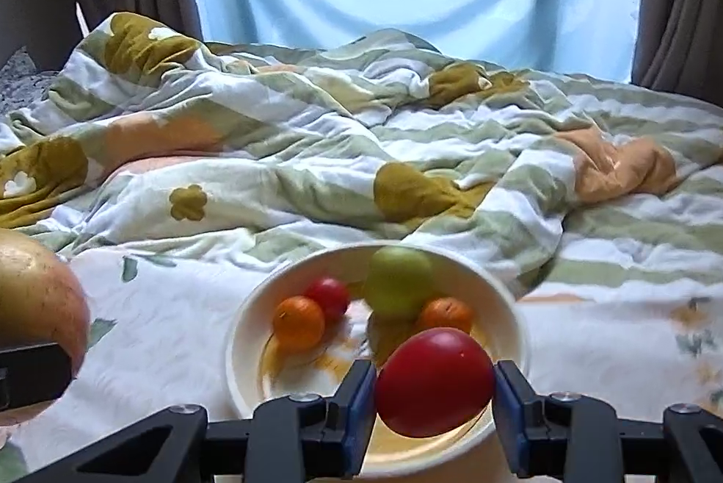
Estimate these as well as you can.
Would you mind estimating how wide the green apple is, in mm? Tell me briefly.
To grasp the green apple, the gripper must open about 46 mm.
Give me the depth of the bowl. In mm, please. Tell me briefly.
From where the picture was taken, the bowl is about 344 mm away.
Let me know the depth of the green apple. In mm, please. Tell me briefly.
The green apple has a depth from the camera of 367 mm.
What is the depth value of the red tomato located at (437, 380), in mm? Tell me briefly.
Measured from the camera, the red tomato located at (437, 380) is 129 mm away.
